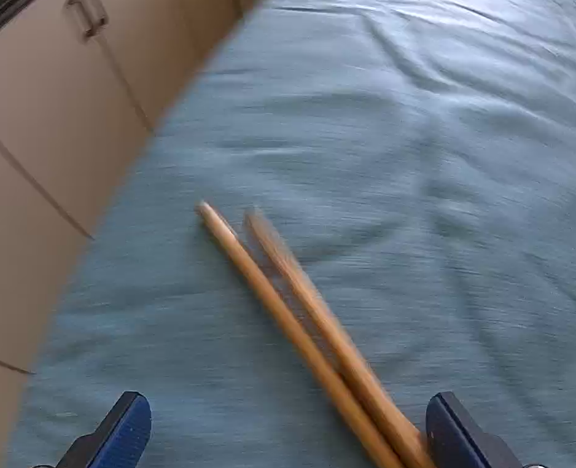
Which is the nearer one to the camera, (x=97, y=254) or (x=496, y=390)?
(x=496, y=390)

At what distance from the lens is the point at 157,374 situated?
0.14 meters

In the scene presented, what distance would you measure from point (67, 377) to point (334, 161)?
0.16 metres

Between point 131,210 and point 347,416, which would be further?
point 131,210

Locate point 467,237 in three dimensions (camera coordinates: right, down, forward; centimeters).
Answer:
(7.7, 0.0, 15.1)

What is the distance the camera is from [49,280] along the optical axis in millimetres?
791

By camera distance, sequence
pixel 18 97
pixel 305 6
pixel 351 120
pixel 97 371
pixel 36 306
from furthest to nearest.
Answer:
1. pixel 36 306
2. pixel 18 97
3. pixel 305 6
4. pixel 351 120
5. pixel 97 371

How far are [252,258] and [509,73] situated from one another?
0.22 metres

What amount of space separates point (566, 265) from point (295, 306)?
0.12 metres

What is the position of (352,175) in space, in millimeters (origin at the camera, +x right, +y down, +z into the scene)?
(30, -28, 175)

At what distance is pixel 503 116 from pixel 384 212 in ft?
0.36

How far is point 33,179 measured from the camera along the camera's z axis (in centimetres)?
70.6

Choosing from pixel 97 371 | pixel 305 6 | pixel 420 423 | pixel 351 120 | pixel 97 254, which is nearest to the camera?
pixel 420 423

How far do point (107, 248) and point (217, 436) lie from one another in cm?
10.5

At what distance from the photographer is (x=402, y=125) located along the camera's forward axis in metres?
0.19

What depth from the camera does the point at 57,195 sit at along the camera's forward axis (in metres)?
0.79

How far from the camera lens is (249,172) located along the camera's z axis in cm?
18.3

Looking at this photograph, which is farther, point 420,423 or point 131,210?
point 131,210

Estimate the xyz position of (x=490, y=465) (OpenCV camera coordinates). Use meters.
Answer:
(0.048, 0.052, 0.066)

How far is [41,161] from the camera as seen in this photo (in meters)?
0.72

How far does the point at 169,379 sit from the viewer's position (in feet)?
0.44

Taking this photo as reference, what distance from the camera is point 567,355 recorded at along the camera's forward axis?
11.7 cm

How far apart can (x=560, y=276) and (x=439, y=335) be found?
0.222 feet
